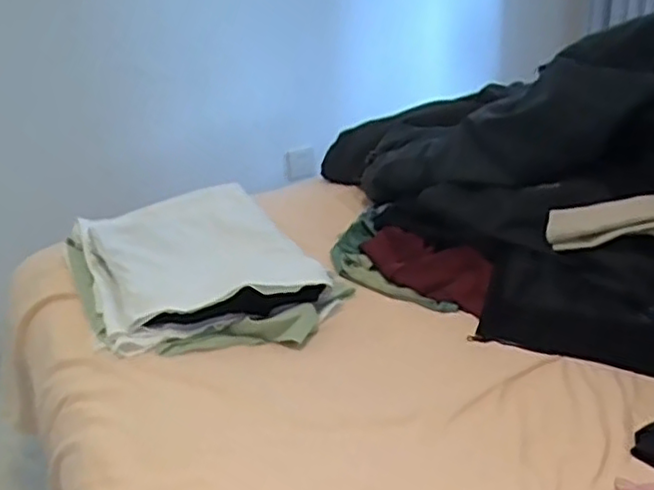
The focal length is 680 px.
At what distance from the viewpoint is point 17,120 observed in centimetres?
215.9

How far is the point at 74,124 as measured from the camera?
2.222 metres

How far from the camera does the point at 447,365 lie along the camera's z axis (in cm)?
85.2

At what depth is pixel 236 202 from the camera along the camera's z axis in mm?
1166

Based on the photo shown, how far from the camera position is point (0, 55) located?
6.758 feet

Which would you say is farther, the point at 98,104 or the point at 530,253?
the point at 98,104

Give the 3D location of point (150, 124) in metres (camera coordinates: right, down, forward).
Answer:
(-0.601, -0.410, 2.300)

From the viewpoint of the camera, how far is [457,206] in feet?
3.319

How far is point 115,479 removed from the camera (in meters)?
0.720

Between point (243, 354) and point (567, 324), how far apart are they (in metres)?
0.420

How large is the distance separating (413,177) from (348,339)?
33.0 centimetres

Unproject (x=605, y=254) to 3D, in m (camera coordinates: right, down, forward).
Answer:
(0.372, 0.013, 0.901)

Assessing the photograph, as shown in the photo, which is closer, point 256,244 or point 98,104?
point 256,244

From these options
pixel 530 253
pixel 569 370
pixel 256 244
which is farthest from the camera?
pixel 256 244

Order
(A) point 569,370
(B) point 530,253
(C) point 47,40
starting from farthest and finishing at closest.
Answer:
(C) point 47,40 → (B) point 530,253 → (A) point 569,370

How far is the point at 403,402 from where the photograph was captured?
796mm

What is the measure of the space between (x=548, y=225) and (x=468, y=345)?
20.5 centimetres

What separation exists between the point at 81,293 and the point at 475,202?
61.2 cm

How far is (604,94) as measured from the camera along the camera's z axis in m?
0.919

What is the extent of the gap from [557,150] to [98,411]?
0.697 metres

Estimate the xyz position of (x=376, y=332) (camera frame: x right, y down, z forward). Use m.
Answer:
(0.067, 0.119, 0.920)

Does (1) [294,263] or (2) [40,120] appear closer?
(1) [294,263]

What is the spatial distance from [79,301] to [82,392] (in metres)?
0.192
